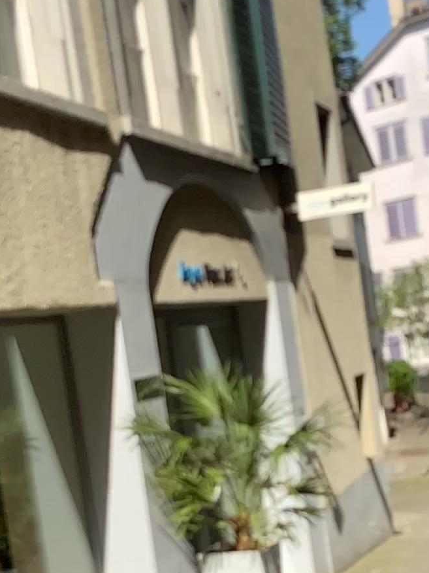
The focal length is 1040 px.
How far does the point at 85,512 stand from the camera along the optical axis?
16.1ft

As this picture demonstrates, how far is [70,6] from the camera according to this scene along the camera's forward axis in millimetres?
5009

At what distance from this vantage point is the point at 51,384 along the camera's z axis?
16.3ft

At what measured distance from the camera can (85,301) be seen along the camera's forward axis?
15.0ft
